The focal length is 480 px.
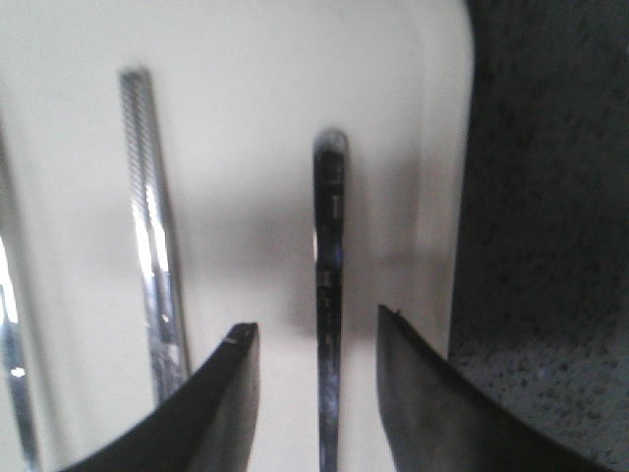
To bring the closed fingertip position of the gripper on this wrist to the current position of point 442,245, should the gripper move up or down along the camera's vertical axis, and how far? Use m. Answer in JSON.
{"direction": "up", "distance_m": 0.026}

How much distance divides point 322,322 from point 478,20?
0.090 m

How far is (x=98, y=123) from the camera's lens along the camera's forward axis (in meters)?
0.132

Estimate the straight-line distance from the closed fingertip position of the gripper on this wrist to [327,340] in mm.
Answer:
28

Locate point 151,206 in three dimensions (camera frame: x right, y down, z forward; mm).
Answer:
(-45, -5, 137)

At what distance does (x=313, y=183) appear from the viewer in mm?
132

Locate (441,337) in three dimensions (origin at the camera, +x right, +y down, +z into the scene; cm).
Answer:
(3.7, 3.2, 13.7)

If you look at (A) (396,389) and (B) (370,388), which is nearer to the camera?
(A) (396,389)

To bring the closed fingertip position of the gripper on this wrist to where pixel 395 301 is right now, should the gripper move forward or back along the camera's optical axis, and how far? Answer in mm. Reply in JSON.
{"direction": "forward", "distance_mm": 24}

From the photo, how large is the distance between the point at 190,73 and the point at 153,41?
1.2 cm

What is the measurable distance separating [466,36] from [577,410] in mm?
114

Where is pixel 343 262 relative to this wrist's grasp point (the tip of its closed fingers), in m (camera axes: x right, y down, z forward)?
(0.006, -0.021, 0.021)

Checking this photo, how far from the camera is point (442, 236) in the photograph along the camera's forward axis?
0.418 feet

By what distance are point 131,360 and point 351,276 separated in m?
0.074

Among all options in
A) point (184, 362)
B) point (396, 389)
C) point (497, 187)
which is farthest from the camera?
point (184, 362)

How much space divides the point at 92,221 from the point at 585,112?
0.447ft

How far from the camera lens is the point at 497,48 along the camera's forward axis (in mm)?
121

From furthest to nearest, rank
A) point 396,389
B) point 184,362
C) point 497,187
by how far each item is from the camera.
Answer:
point 184,362 → point 497,187 → point 396,389

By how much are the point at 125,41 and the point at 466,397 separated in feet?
0.373

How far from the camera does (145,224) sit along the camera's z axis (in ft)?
0.456

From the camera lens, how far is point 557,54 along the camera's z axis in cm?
12.1

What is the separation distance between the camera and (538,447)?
0.212ft

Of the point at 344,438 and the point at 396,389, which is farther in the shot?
the point at 344,438

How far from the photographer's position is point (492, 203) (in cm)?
13.2

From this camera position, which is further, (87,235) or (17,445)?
(17,445)

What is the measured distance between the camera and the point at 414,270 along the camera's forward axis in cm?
13.7

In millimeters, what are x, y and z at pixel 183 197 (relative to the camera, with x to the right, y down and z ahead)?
(-36, -8, 136)
